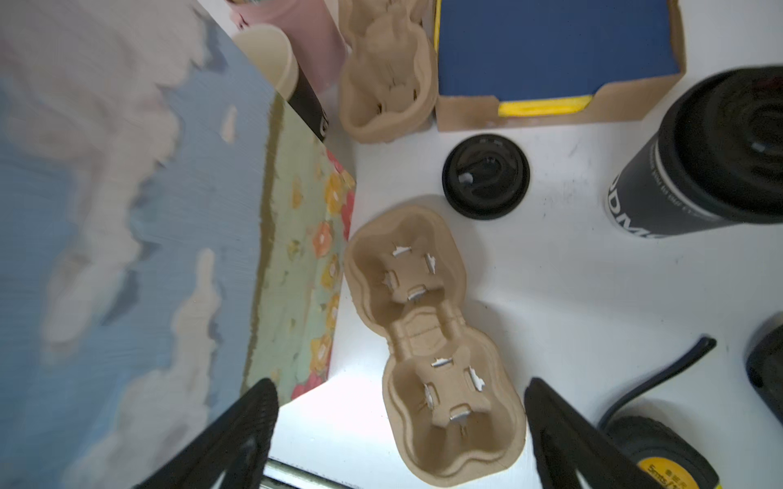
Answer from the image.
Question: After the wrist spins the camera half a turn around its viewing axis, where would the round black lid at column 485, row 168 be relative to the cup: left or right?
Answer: Left.

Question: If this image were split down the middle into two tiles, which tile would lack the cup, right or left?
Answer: Right.

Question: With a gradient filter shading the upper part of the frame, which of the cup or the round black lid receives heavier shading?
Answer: The cup.

